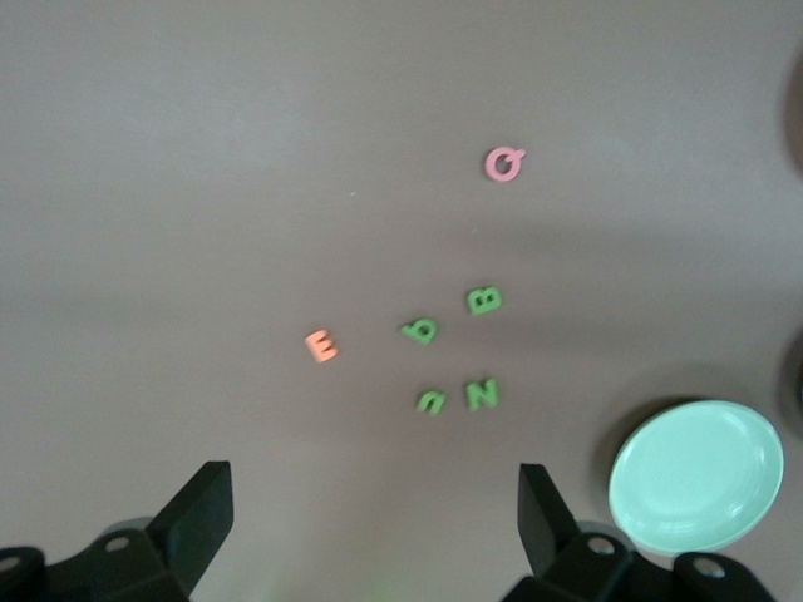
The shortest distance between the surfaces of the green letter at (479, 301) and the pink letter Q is 10.6 cm.
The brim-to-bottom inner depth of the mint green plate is 2.1 cm.
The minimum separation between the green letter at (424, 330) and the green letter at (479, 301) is 3.9 cm.
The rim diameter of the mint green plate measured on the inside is 18.6 cm.
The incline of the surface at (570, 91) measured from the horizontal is 0°.
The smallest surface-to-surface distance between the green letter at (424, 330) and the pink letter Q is 15.3 cm.
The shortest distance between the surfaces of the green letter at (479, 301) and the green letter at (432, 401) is 9.2 cm.
